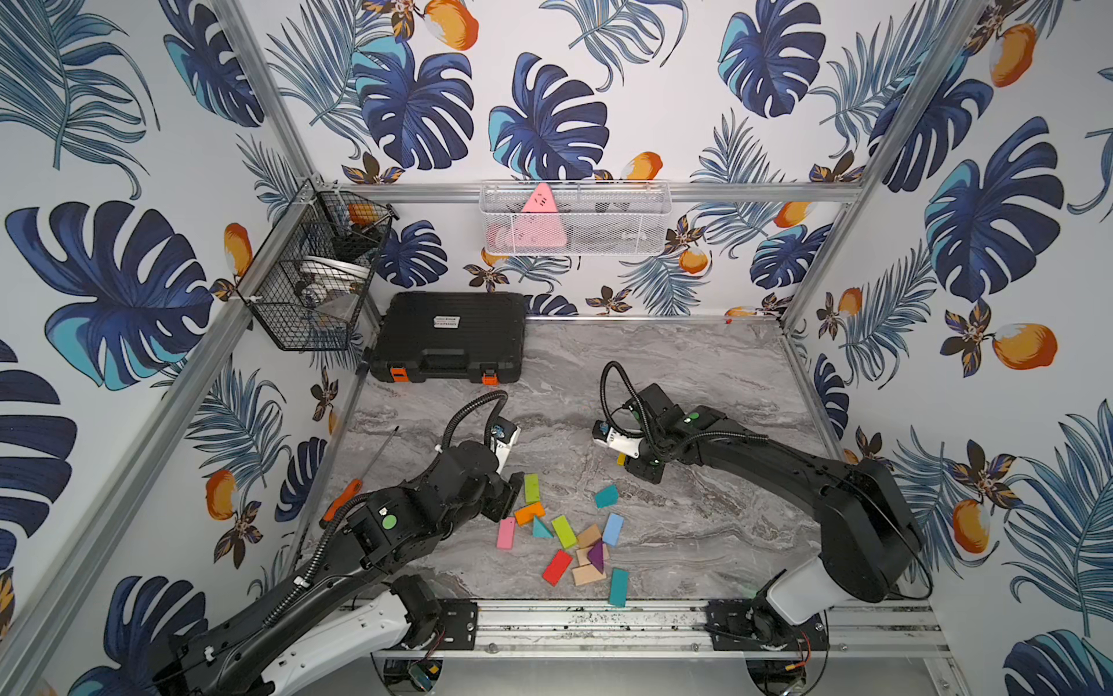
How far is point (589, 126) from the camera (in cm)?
86.0
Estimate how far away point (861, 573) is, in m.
0.451
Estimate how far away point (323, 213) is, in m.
0.957
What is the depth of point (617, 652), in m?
0.744
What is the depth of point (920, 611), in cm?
78.5
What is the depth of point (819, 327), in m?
1.136
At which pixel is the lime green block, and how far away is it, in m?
(562, 524), 0.871 m
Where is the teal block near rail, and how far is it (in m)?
(619, 584), 0.806 m
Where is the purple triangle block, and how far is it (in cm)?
(596, 555), 80.8 cm
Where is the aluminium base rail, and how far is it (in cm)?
(542, 628), 77.4 cm
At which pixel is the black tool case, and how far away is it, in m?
(479, 338), 1.153 m
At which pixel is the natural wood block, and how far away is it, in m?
(584, 573), 0.811 m
